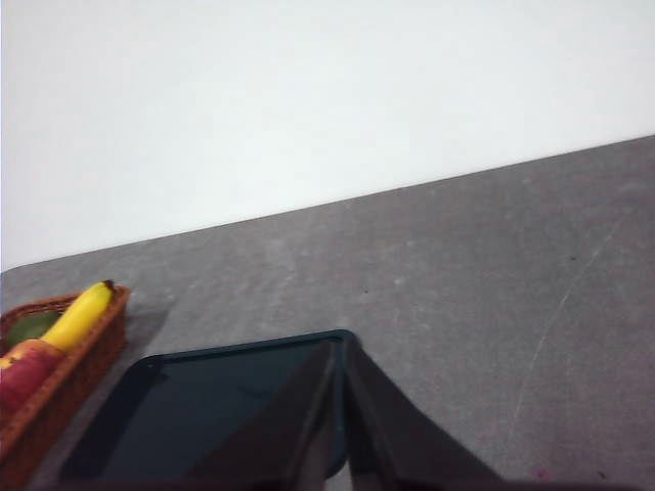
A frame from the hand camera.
What movement along the gripper's own three axes takes its tips to the basket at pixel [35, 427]?

278 mm to the left; 240 mm down; 232 mm forward

